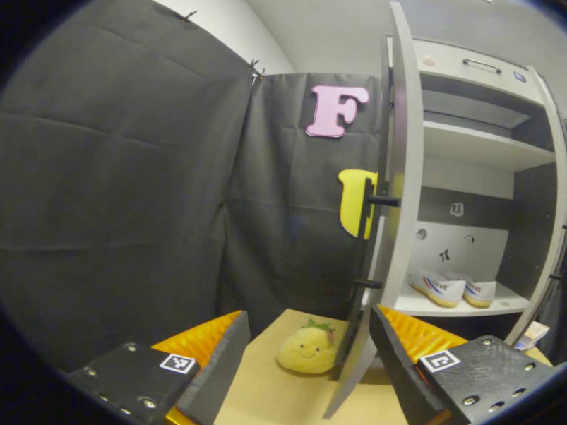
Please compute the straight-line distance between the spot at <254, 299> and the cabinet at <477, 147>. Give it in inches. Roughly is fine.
46 inches
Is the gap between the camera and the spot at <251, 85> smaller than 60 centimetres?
no
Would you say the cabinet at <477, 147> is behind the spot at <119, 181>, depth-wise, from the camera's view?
no
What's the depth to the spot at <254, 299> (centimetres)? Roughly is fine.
106 centimetres
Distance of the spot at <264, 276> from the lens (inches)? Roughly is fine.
42 inches
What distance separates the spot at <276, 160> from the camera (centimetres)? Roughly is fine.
108 centimetres
